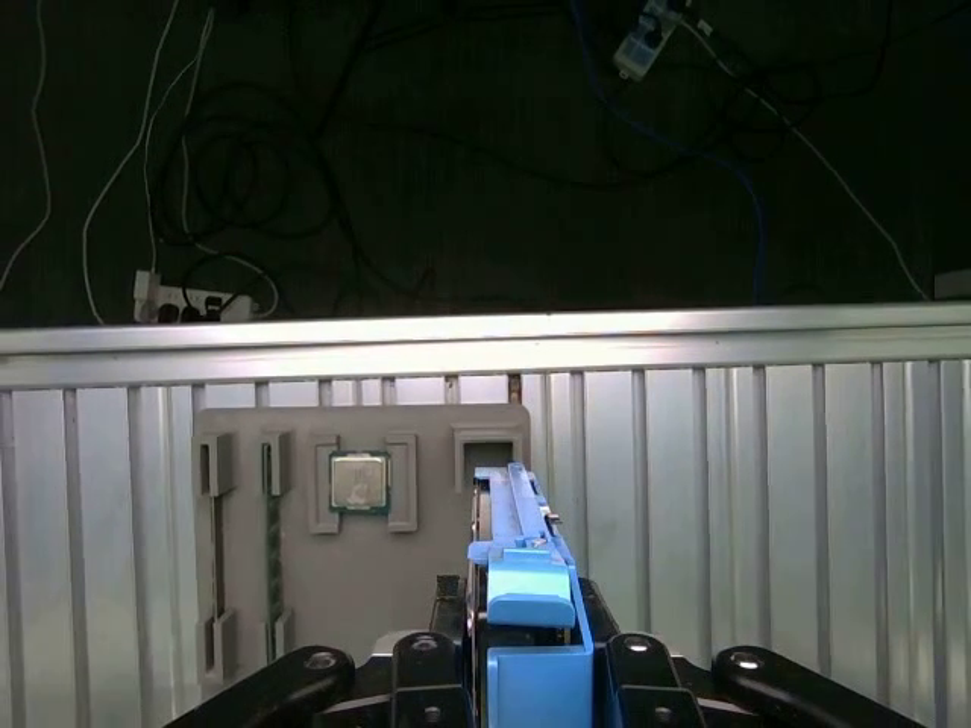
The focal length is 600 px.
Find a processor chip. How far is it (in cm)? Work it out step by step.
Position in the image: (358, 473)
Edges: (360, 452), (360, 511)
Apparent size = 511 − 452 = 59 px
Physical size ≈ 3.6 cm
Distance = focal length × physical size ÷ apparent size = 600 × 3.6 ÷ 59 = 36.6 cm
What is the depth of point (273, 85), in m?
1.203
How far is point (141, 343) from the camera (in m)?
0.374
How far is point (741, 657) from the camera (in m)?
0.107
